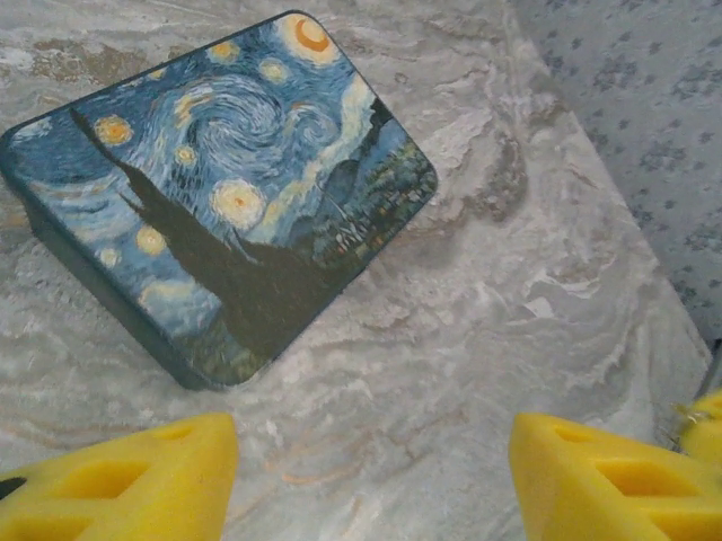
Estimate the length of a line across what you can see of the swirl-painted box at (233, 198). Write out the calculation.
Actual span ≈ 12.7 cm
Edge pixels: (136, 75), (321, 309)
Span in pixels = sqrt((321 - 136)^2 + (309 - 75)^2) = 298 px
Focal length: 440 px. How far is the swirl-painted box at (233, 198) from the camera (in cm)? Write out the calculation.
Distance from the camera = focal length * actual span / span in pixels = 440 * 12.7 / 298 = 18.8 cm
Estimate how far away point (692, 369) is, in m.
0.50
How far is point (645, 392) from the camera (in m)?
0.44
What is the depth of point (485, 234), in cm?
38.1
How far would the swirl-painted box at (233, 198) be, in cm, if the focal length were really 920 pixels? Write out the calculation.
Distance from the camera = focal length * actual span / span in pixels = 920 * 12.7 / 298 = 39.2 cm
